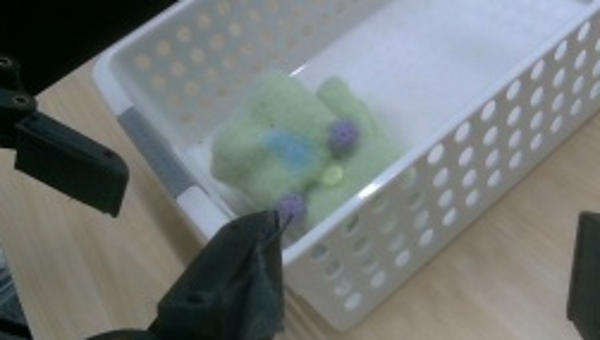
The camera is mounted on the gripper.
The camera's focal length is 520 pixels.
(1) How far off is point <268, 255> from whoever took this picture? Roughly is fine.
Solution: 9 centimeters.
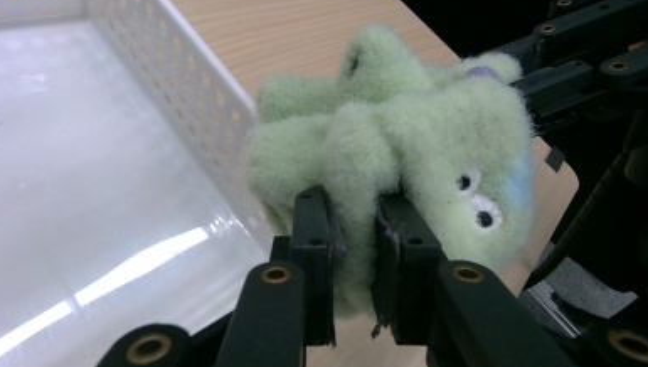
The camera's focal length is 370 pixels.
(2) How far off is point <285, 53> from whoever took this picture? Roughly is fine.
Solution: 37 centimeters.
